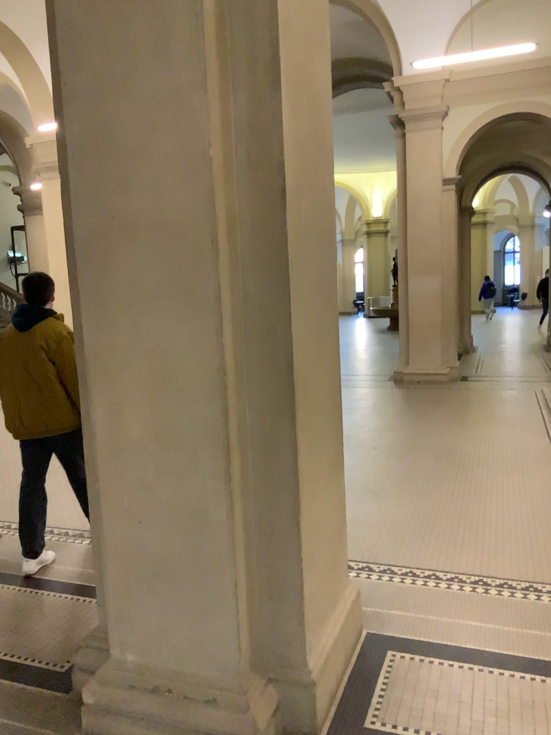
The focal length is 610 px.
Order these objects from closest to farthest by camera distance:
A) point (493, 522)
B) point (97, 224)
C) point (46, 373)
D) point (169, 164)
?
1. point (169, 164)
2. point (97, 224)
3. point (46, 373)
4. point (493, 522)

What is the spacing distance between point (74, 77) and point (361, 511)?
3.26m

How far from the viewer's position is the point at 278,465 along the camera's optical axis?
213cm

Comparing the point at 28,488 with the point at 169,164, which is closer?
the point at 169,164

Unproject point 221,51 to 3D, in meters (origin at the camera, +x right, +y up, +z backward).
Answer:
(-0.17, 1.00, -1.97)

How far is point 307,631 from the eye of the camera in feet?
7.56

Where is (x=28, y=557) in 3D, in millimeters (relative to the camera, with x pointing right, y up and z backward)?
(-1486, -1195, -3680)

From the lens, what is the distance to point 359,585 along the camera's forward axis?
321 centimetres

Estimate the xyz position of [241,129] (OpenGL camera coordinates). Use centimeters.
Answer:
(-11, 77, -204)

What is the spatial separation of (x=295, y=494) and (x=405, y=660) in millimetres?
999

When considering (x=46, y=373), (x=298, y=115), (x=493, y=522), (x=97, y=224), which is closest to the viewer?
(x=97, y=224)

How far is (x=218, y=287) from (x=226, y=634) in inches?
46.9

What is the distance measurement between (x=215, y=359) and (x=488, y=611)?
6.36ft

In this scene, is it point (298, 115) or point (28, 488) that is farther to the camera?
point (28, 488)

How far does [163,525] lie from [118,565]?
0.28 meters

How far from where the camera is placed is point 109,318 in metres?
2.09

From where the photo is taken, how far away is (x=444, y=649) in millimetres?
2635

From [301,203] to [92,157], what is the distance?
0.75 metres

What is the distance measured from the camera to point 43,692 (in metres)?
2.47

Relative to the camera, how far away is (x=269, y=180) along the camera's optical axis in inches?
79.5

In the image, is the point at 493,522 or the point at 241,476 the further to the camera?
the point at 493,522

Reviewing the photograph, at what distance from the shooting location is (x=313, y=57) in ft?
7.60

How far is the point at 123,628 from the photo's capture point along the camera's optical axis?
225 cm
